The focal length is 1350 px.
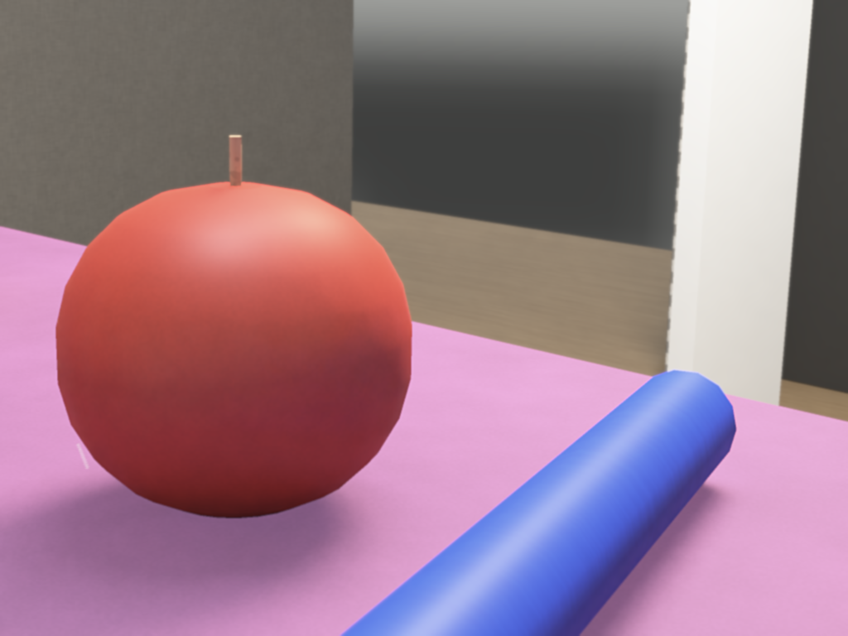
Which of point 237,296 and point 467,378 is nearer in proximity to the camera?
point 237,296

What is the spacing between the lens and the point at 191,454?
0.256 metres

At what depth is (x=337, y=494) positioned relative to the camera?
0.985ft

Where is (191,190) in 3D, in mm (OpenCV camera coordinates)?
(-48, -26, 277)

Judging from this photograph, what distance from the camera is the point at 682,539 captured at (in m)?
0.279

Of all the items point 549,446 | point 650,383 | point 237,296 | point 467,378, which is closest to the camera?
point 237,296

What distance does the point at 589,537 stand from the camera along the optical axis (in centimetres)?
22.3

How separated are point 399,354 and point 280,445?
0.106 ft

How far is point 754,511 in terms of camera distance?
0.971 ft

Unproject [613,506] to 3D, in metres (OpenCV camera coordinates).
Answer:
(0.033, 0.033, 0.236)

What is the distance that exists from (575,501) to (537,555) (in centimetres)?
2.3

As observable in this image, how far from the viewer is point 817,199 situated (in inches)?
133.20

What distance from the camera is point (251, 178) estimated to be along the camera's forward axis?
5024 mm

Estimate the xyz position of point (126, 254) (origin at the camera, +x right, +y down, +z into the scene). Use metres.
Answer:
(-0.057, -0.012, 0.261)

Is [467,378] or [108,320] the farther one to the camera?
[467,378]

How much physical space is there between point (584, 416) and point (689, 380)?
0.063m

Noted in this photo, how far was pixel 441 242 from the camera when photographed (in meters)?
5.509

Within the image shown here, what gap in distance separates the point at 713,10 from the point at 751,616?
1.279 metres

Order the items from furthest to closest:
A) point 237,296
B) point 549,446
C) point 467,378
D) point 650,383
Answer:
point 467,378 > point 549,446 > point 650,383 > point 237,296

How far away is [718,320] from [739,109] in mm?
238

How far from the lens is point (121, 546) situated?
0.269 meters

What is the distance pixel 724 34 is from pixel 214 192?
49.94 inches
